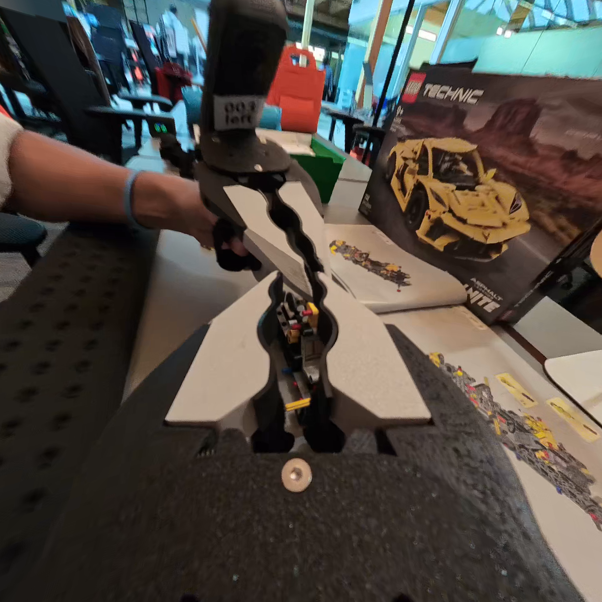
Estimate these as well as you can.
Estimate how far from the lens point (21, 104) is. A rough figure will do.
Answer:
It's 115 inches away.
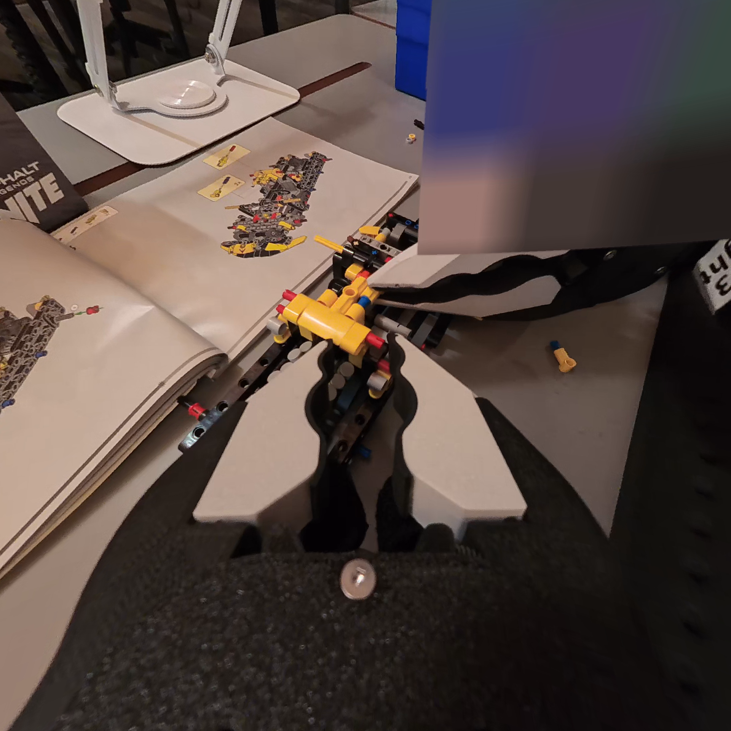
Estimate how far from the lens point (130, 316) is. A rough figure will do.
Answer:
It's 7 inches away.
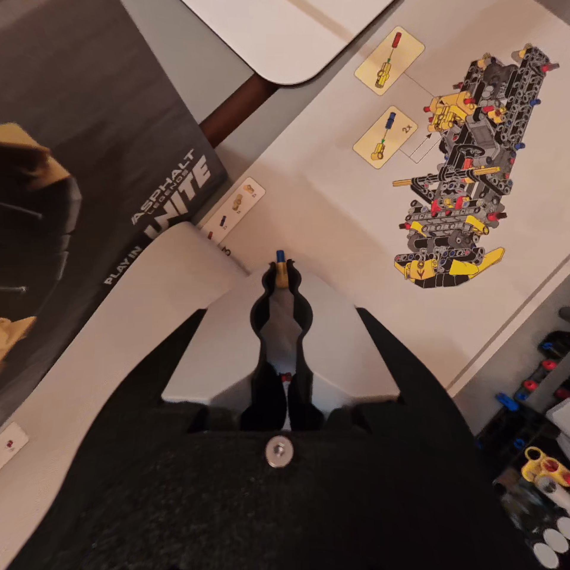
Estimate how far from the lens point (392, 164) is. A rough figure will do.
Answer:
It's 6 inches away.
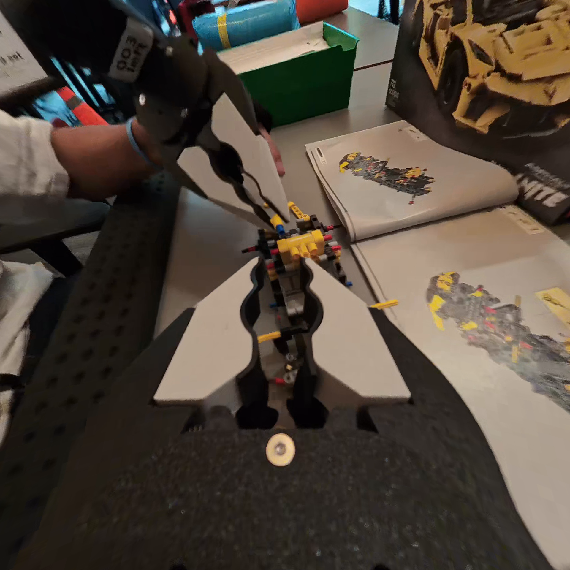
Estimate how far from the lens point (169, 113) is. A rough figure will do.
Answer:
It's 7 inches away.
